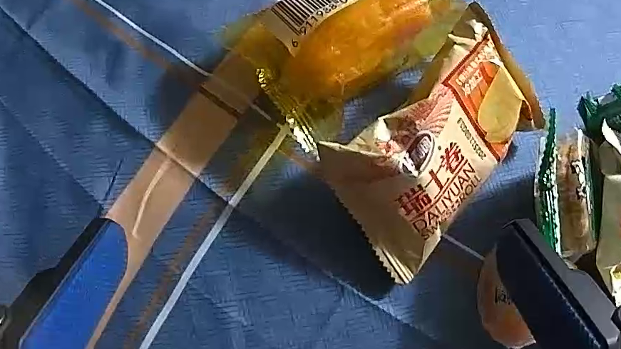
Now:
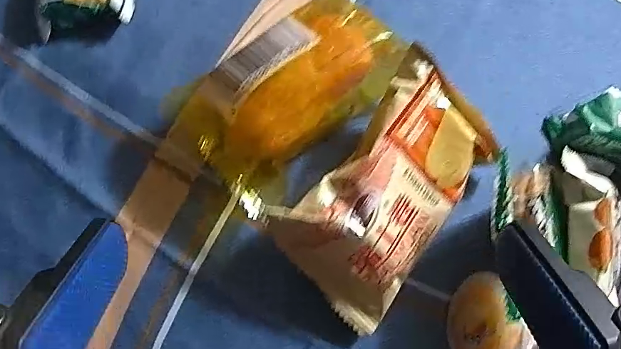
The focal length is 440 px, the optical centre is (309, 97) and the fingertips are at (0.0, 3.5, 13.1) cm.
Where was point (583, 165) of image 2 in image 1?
[618, 142]
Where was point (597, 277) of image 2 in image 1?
out of view
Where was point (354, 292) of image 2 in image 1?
[398, 236]
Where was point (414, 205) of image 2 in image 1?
[463, 155]
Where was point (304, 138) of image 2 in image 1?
[361, 81]
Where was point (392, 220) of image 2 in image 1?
[443, 166]
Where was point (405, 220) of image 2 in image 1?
[454, 168]
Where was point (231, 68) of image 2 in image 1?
[296, 3]
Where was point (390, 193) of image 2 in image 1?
[443, 139]
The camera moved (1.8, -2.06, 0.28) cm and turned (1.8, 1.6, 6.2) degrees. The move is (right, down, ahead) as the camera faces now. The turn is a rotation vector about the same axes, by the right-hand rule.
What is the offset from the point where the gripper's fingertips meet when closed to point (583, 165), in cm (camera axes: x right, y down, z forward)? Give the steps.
Match in image 1: (618, 142)
Lens distortion: too large to triangulate
Estimated depth ~ 16.4 cm
Right of the camera ~ 12.0 cm
Down from the camera ~ 3.0 cm
Offset = (right, down, depth) - fingertips = (12.0, 3.0, 16.4) - (0.0, 3.5, 13.1) = (12.0, -0.5, 3.3) cm
Between the fingers? no
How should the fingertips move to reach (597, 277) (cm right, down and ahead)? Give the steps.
Match in image 1: out of view, so can't triangulate
Estimated depth ~ 13.6 cm
Right of the camera ~ 11.4 cm
Down from the camera ~ 7.1 cm
Offset = (right, down, depth) - fingertips = (11.4, 7.1, 13.6) - (0.0, 3.5, 13.1) = (11.4, 3.6, 0.5) cm
Between the fingers? no
